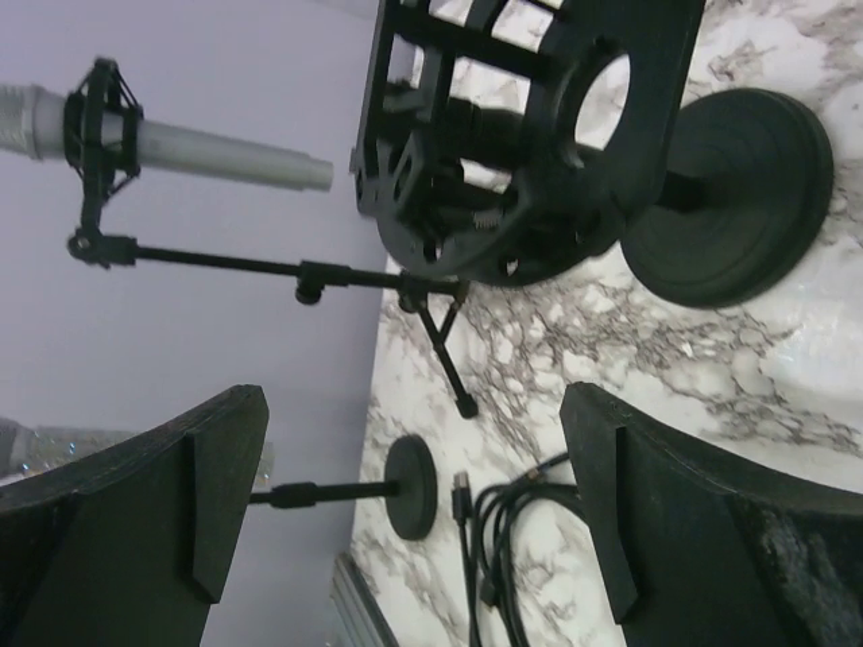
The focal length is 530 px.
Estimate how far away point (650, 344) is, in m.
0.304
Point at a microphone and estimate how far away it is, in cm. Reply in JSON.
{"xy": [34, 115], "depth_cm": 33.8}
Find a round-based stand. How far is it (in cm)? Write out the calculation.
Pixel: (757, 147)
Endpoints: (688, 306), (784, 95)
Size in the image = √((784 - 688)² + (306 - 95)²) = 232 px
True size ≈ 10.4 cm
Depth = focal length · true size / size in the image = 530 · 10.4 / 232 = 23.8 cm
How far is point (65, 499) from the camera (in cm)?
7.2
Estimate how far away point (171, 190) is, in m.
0.612
